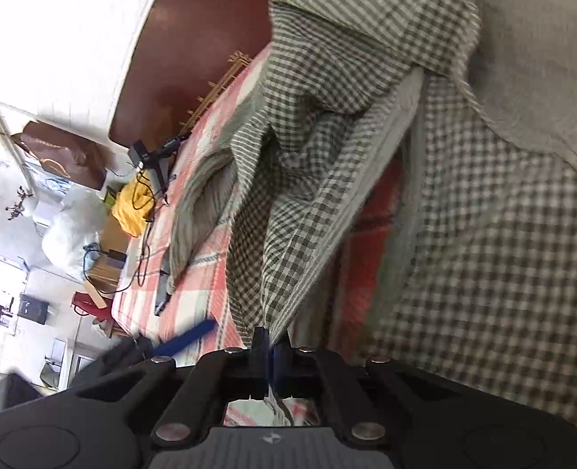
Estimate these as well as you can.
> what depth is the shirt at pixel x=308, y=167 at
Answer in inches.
Maybe 8.0 inches.
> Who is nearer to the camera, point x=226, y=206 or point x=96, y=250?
Should be point x=226, y=206.
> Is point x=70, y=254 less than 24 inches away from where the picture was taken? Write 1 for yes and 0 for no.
0
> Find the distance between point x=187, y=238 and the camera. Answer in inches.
The depth is 16.2 inches.
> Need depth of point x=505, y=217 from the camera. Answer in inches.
It's about 4.6 inches away.
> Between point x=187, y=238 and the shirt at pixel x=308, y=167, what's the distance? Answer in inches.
roughly 10.0 inches
